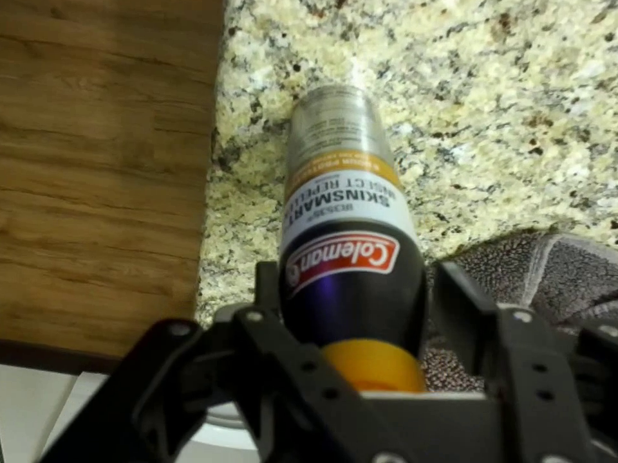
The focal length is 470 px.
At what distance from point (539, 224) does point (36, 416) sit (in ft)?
5.403

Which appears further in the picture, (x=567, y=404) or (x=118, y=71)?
(x=118, y=71)

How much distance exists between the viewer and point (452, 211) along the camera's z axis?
0.313 metres

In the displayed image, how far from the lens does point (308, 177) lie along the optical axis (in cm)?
19.0

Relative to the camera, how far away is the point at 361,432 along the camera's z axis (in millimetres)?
76

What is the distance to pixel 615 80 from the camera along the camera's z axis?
0.855 feet

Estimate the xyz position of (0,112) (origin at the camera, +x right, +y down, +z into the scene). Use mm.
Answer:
(-772, -299, 1133)

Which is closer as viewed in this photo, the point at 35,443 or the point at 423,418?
the point at 423,418

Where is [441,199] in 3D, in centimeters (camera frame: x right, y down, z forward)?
(8.3, -2.0, 30.7)

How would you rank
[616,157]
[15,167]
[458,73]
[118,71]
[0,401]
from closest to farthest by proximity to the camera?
[458,73] → [616,157] → [118,71] → [15,167] → [0,401]

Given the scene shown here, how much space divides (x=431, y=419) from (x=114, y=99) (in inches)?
47.05

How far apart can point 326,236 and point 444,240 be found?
18.7cm

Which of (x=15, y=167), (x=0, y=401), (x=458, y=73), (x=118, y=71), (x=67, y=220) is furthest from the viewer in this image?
(x=0, y=401)

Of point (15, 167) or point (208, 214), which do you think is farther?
point (15, 167)

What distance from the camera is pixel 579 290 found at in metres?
0.332

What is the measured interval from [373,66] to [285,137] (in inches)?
2.52

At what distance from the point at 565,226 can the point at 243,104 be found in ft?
0.718

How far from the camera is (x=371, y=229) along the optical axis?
6.31 inches

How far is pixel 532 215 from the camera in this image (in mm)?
313

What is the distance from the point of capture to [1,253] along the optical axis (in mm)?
1402

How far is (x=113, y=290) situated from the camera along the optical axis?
150.4cm

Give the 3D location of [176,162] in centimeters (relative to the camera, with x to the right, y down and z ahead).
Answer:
(-35.0, -18.3, 122.7)

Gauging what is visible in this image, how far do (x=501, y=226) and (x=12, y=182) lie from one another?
133.8cm
